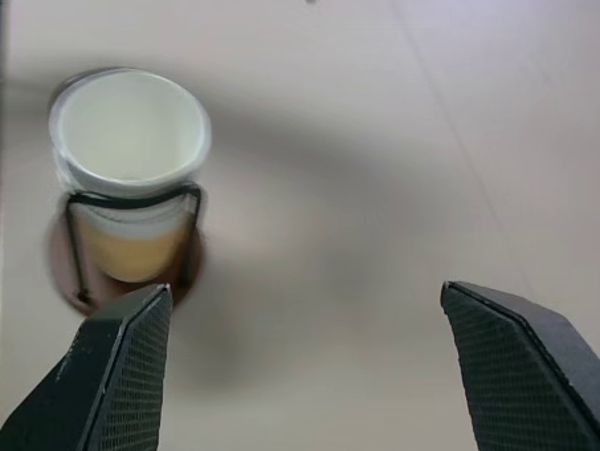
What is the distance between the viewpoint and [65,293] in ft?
1.04

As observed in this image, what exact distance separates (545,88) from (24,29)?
50.7 cm

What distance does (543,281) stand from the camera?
0.43m

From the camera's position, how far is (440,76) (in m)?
0.54

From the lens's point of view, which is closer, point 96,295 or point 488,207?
point 96,295

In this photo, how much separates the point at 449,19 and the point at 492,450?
0.58m

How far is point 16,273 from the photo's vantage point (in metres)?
0.31

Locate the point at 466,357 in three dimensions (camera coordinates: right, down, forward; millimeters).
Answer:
(30, 24, 98)

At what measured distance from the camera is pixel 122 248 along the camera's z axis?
0.26 meters

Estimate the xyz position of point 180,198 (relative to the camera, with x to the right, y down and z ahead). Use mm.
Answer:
(-54, -12, 235)

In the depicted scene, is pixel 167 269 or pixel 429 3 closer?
pixel 167 269

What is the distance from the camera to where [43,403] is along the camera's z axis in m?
0.06

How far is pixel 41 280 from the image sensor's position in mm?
317

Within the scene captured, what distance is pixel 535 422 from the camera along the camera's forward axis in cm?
7.3

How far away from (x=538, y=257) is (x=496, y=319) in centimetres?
39.4

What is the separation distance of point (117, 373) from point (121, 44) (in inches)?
16.88

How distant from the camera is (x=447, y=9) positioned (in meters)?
0.60

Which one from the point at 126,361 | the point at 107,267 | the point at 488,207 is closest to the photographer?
the point at 126,361

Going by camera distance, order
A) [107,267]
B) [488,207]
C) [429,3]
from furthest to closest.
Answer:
[429,3]
[488,207]
[107,267]

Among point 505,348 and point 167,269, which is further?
point 167,269

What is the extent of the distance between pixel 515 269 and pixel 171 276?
0.27m

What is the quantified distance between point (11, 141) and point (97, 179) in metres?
0.20

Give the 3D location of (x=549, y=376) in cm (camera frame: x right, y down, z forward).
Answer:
(3.3, 2.0, 7.1)
